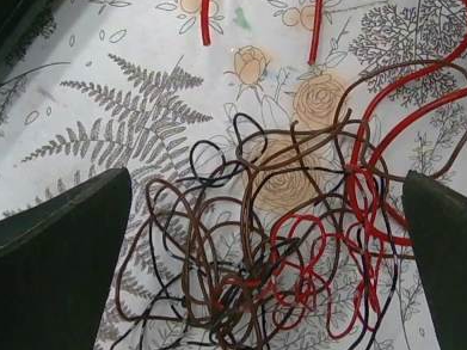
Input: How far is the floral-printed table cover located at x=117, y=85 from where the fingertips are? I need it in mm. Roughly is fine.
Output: around 120 mm
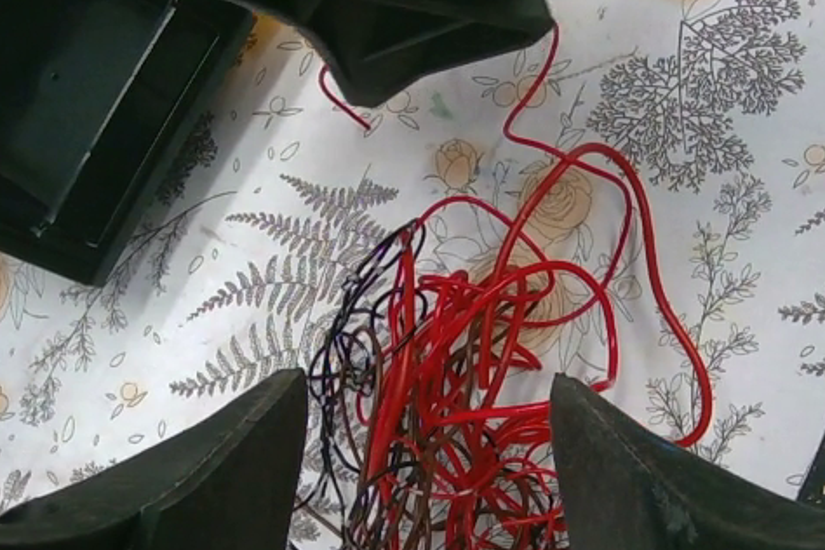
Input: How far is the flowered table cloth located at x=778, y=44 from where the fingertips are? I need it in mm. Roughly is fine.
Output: around 189 mm
